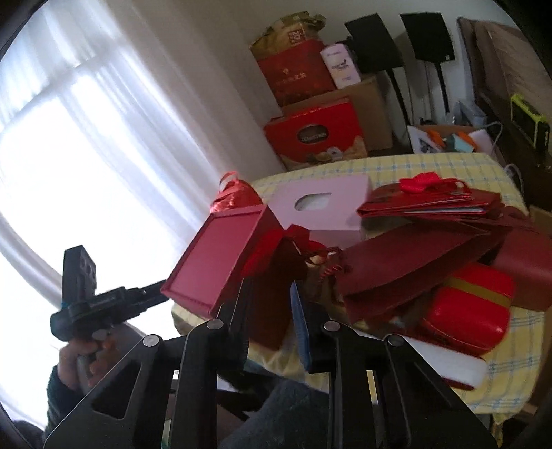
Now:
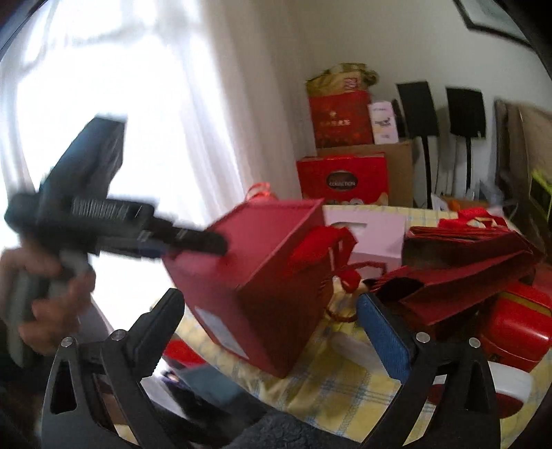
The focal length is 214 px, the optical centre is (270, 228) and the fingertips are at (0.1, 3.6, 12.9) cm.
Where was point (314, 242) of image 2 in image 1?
[260, 255]
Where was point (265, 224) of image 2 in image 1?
[227, 237]
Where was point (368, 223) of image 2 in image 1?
[332, 192]
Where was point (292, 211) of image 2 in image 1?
[247, 218]
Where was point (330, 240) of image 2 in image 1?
[274, 248]
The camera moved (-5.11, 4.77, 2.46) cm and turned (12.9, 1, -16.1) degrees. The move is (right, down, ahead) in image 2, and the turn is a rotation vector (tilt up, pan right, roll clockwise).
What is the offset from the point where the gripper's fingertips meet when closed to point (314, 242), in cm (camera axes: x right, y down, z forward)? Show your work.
In image 1: (260, 255)
Lens distortion: small
Without the rotation = (260, 255) rotated by (-12.9, -1, 16.1) degrees = (241, 301)
Disparity in x = 241 - 314 = -73 px
Pixels from centre = 241 - 270 = -29 px
Depth = (focal length · move right - pixels from centre · move ahead) / disparity = (214 · (-5.11) - (-29) · 2.46) / (-73) = (-1093.54 - (-71.34)) / (-73) = -1022.2 / (-73) = 14.0 cm
Right of the camera = (x - centre x) · depth / focal length = (314 - 270) · 14.0 / 214 = 2.9 cm
Down from the camera = (y - centre y) · depth / focal length = (242 - 228) · 14.0 / 214 = 0.9 cm
Offset = (right, down, depth) - fingertips = (2.9, 0.9, 14.0) - (0.1, 3.6, 12.9) = (2.8, -2.7, 1.1) cm
Between the fingers? no
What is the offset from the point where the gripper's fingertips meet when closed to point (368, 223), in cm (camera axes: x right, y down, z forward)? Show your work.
In image 1: (332, 192)
Lens distortion: too large to triangulate
Estimated depth ≈ 27.3 cm
Right of the camera ≈ 13.6 cm
Down from the camera ≈ -0.6 cm
Offset = (right, down, depth) - fingertips = (13.6, -0.6, 27.3) - (0.1, 3.6, 12.9) = (13.5, -4.2, 14.4) cm
Between the fingers? no
